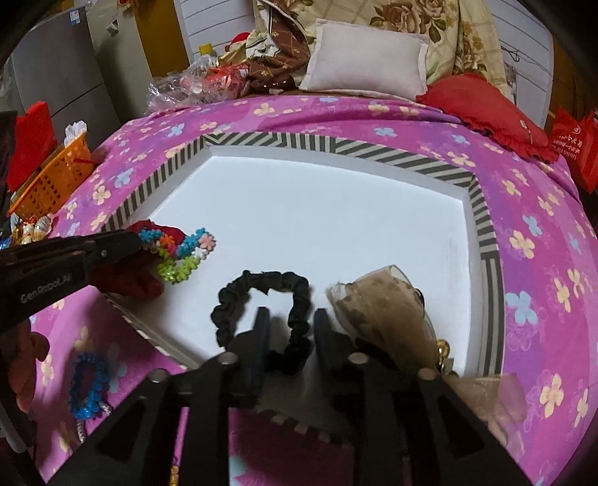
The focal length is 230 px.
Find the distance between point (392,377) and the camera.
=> 2.6 in
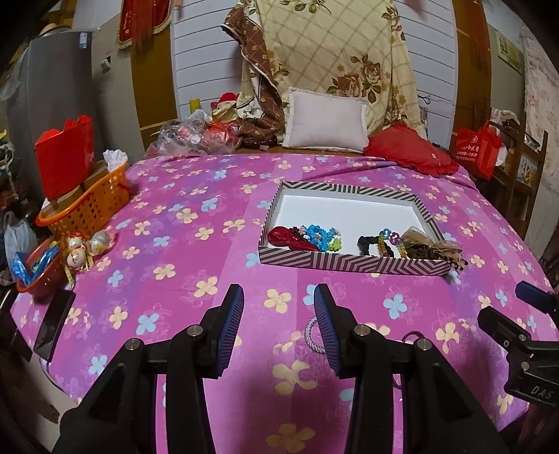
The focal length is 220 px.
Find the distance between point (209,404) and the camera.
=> 6.6 in
